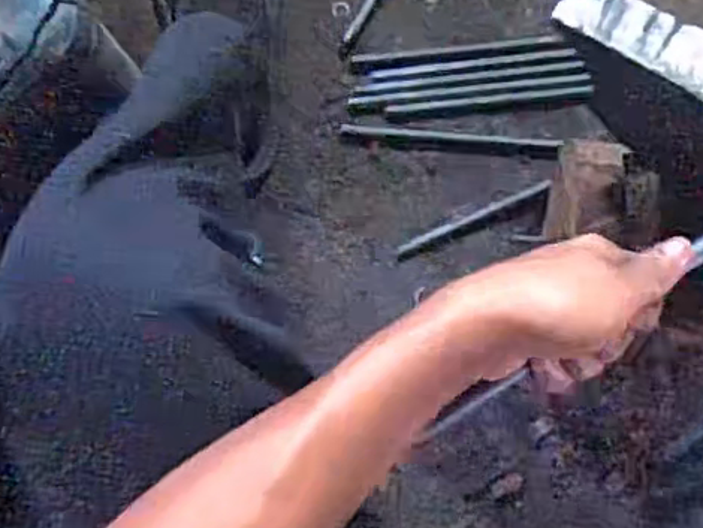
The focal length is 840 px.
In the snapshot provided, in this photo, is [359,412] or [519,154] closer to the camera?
[359,412]

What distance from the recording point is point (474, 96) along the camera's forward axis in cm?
82.7

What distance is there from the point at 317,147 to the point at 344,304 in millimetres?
150

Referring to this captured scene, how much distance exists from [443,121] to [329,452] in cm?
52.9

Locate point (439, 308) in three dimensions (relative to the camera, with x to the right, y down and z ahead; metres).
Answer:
(0.040, 0.020, 0.385)

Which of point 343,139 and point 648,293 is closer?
point 648,293

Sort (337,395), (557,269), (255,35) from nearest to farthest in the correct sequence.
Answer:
(337,395) < (557,269) < (255,35)

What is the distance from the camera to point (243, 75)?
75.3 centimetres

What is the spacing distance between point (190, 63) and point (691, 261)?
460 mm

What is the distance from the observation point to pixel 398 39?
816 mm

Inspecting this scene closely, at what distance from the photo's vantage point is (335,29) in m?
0.80

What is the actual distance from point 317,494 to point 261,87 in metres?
0.49

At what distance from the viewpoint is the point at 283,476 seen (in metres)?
0.34

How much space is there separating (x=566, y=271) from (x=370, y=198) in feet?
1.38

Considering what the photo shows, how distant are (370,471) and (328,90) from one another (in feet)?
1.62

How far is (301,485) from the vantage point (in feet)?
1.12

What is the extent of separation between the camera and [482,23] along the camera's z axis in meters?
0.82

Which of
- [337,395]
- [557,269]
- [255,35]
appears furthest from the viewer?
[255,35]

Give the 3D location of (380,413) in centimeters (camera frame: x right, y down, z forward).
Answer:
(1.3, 6.4, 36.9)

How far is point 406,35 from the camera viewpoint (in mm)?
817

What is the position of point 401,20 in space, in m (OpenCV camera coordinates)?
(0.050, -0.242, 0.816)

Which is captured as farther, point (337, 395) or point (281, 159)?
point (281, 159)

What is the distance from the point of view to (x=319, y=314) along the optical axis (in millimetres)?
776
